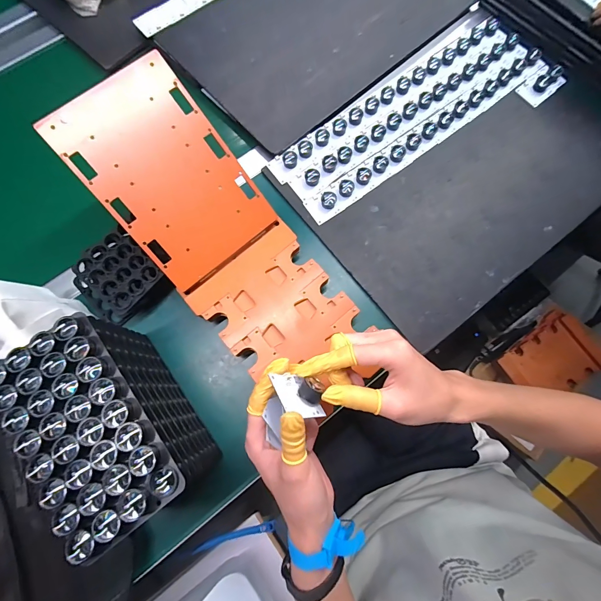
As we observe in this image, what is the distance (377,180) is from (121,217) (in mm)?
356

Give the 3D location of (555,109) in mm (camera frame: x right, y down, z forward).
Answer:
(409, -305, 524)

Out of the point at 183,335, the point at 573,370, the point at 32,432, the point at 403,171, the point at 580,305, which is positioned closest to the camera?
the point at 32,432

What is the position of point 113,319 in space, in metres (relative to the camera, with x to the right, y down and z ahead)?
(-0.259, 0.026, 0.452)

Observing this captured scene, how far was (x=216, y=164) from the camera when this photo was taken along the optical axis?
409 millimetres

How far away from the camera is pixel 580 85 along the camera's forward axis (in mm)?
534

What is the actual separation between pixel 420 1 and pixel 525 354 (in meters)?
0.87

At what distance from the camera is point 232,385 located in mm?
435

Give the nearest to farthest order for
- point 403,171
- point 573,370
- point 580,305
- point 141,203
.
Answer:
point 141,203 < point 403,171 < point 573,370 < point 580,305

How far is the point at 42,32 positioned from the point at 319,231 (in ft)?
2.04

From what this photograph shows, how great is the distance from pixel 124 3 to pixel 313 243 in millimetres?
574

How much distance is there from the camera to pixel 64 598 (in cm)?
36.1

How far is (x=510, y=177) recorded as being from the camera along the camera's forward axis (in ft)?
1.60

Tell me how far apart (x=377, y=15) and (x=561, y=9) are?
0.28 m

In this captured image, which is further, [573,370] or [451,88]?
[573,370]

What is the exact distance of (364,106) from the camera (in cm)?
52.5

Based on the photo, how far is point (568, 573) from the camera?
0.859 feet

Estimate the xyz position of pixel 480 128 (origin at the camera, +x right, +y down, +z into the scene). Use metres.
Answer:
(0.283, -0.271, 0.515)

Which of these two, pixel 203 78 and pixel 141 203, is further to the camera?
pixel 203 78

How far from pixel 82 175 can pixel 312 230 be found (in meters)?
0.29

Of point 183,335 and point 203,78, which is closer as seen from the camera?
point 183,335

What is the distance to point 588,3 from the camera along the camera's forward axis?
19.32 inches

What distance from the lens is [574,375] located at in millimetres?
896
